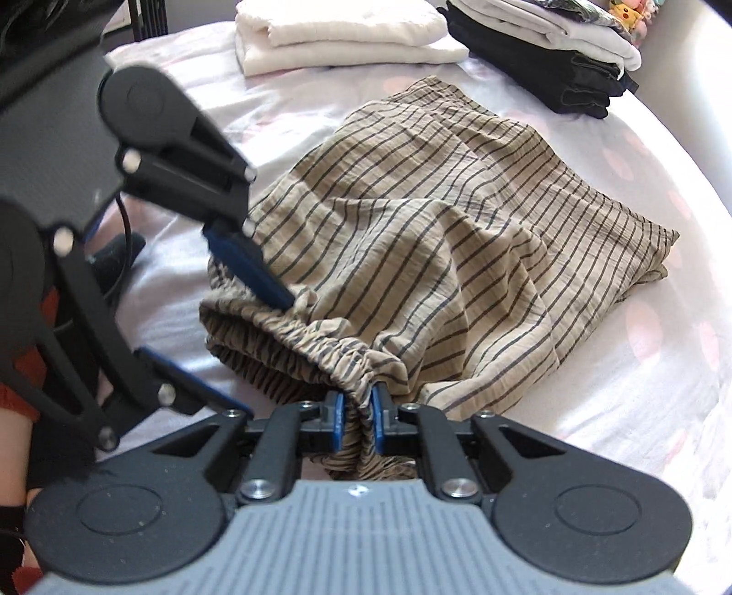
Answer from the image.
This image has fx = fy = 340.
What's the 3D distance the spot at column 202, row 158 to the bed at column 640, row 320 in meters?
roughly 0.386 meters
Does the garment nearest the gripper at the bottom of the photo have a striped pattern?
Yes, it does.
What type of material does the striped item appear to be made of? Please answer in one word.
Fabric
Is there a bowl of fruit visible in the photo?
No, there is not.
Give an estimate of the distance between the spot at column 99, row 180 and the spot at column 186, row 146. (in meters)
roughly 0.040 meters
Who is nearer to the camera, the spot at column 341, row 269 or the bed at column 640, row 320?
the spot at column 341, row 269
Depth estimate for the spot at column 99, row 180, please. (in meters)
roughly 0.086 meters
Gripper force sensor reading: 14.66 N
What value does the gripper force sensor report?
The gripper force sensor reports 14.66 N.
